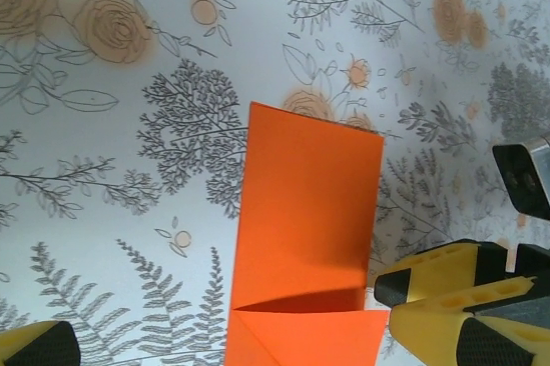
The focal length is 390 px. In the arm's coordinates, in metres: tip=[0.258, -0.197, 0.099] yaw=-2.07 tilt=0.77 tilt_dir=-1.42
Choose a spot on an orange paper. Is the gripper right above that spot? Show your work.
Orange paper: at (303, 343)
Spot straight below the gripper: (141, 276)
Offset right in the picture ≈ 0.088 m
Offset up in the picture ≈ -0.050 m
Picture right, in the arm's axes = (cos(yaw), sin(yaw)) = (cos(-2.07), sin(-2.07)) = (-0.479, -0.878)
Picture up, in the arm's axes = (-sin(yaw), cos(yaw)) = (0.878, -0.479)
Move = offset right × picture right + offset up × picture up = 0.088 × (-0.479, -0.878) + (-0.050) × (0.878, -0.479) = (-0.086, -0.053) m
New position = tip + move = (0.258, -0.197) + (-0.086, -0.053) = (0.172, -0.250) m
Distance to move = √((-0.086)² + (-0.053)²) = 0.101 m
Lined up (within 0.02 m)? 0.101 ≥ 0.02, so no
